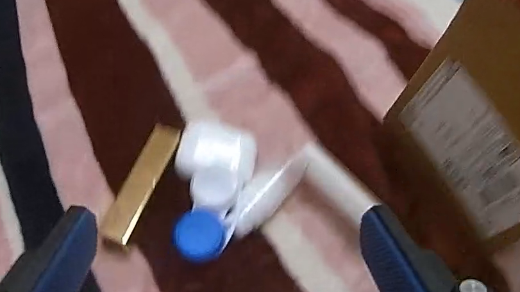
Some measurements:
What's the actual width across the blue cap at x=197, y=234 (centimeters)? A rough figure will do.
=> 3
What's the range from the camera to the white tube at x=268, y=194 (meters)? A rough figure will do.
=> 0.25
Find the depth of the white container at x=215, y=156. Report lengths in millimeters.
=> 255
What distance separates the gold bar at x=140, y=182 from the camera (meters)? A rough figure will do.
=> 0.23
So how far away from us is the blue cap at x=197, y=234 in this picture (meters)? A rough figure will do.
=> 0.22
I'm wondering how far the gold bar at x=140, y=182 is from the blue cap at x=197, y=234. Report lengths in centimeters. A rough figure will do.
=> 5
